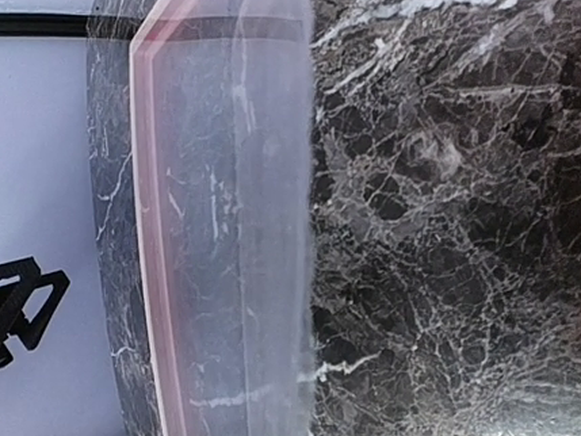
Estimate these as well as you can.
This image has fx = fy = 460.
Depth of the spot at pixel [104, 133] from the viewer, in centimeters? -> 52.4 cm from the camera.
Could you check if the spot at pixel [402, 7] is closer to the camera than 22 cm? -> yes
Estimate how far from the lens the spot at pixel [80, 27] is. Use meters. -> Approximately 0.678 m.
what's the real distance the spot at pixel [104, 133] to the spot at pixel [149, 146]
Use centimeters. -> About 23.4 cm apart.
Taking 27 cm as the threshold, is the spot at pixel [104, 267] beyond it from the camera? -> yes
